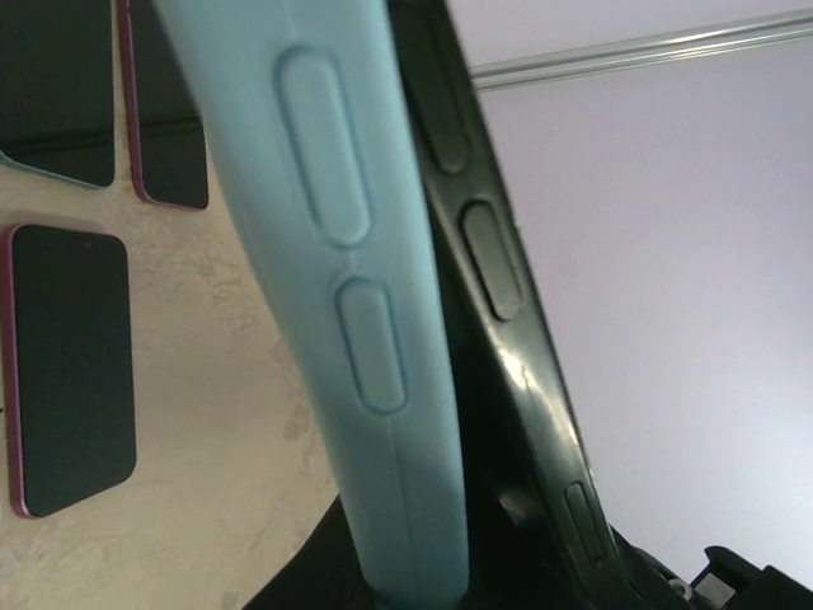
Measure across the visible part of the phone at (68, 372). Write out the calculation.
Actual span: about 14.4 cm
Edges: (62, 229), (74, 502)
Span in pixels = sqrt((74 - 62)^2 + (502 - 229)^2) = 273 px
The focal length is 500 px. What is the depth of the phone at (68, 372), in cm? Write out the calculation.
Depth = focal length * actual span / span in pixels = 500 * 14.4 / 273 = 26.4 cm
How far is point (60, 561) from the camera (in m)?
0.257
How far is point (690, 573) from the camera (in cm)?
68.0
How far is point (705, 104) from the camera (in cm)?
69.4
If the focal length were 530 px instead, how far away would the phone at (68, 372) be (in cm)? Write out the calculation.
Depth = focal length * actual span / span in pixels = 530 * 14.4 / 273 = 28.0 cm
